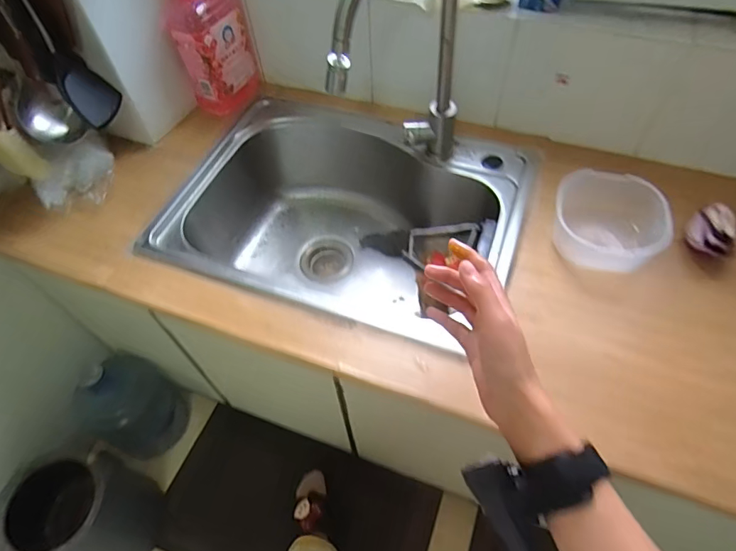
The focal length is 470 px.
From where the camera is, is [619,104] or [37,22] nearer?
[37,22]

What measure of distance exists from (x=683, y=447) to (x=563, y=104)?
0.572m

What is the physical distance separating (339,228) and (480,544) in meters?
0.804

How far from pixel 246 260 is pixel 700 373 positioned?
0.783 metres

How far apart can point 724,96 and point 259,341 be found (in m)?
0.787

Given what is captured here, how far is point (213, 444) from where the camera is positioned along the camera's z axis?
1.268 metres

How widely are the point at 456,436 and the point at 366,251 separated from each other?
1.410ft

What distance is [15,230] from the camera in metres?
0.773

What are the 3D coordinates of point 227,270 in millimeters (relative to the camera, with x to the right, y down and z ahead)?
(-223, -7, 742)

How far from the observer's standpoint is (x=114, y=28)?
739 millimetres

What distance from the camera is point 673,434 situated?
56.8 centimetres

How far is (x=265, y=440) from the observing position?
124.2 cm

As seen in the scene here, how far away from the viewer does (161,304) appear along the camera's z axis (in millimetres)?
701

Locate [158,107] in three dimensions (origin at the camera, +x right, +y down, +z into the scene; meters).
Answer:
(-0.389, -0.312, 0.868)

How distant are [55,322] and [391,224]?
83.0 cm

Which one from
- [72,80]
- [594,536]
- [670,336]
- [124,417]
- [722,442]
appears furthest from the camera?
[124,417]

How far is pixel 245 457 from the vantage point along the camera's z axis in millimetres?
1235

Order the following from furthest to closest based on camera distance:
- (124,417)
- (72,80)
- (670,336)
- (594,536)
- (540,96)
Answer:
1. (124,417)
2. (540,96)
3. (72,80)
4. (670,336)
5. (594,536)

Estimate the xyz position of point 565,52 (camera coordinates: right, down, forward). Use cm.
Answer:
(32.3, -36.5, 76.6)

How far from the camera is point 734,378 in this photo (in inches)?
23.05

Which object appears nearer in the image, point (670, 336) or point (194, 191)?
point (670, 336)

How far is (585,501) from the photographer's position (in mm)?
313

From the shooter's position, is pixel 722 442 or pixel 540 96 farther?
pixel 540 96
